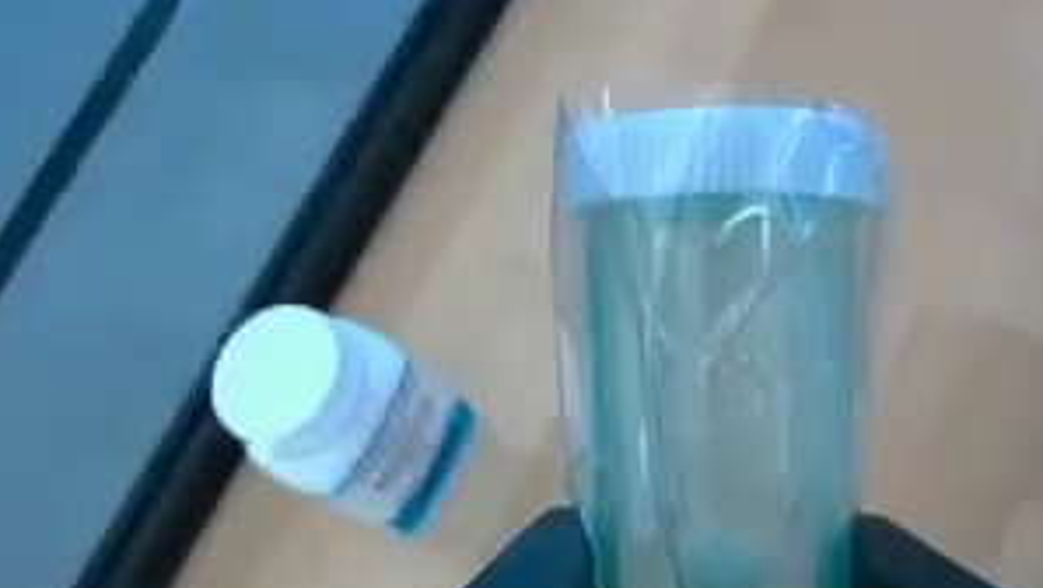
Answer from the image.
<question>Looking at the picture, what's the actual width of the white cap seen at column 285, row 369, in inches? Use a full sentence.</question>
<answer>A gripper closing on the white cap seen at column 285, row 369 needs an opening of about 1.5in.</answer>
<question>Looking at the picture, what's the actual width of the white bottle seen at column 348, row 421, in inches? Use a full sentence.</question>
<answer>A gripper closing on the white bottle seen at column 348, row 421 needs an opening of about 1.9in.</answer>
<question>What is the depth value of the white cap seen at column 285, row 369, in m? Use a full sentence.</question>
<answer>From the viewpoint of this photo, the white cap seen at column 285, row 369 is 0.298m away.</answer>
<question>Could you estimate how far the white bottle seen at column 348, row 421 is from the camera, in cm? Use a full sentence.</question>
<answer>Along the camera's viewing axis, the white bottle seen at column 348, row 421 is 30.3cm out.</answer>
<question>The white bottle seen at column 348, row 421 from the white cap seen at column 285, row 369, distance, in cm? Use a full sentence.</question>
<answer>The actual distance between the white bottle seen at column 348, row 421 and the white cap seen at column 285, row 369 is close to 2.1cm.</answer>
